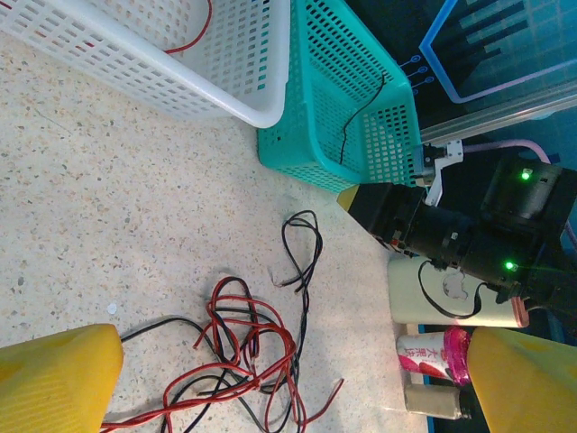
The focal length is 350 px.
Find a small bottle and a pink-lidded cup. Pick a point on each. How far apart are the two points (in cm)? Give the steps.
Small bottle: at (431, 400), depth ≈ 60.0 cm
Pink-lidded cup: at (434, 354), depth ≈ 58.7 cm
Difference in the image plane ≈ 8.6 cm
Depth difference = 60.0 − 58.7 = 1.3 cm
Straight-line distance = √(difference in the image plane² + depth difference²) = √(8.6² + 1.3²) = 8.7 cm
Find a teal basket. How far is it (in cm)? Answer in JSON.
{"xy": [339, 63], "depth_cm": 55.9}
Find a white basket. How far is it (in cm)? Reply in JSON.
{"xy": [233, 74], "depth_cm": 33.0}
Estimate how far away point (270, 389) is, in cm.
38.0
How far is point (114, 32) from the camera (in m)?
0.20
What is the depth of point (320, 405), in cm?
44.1
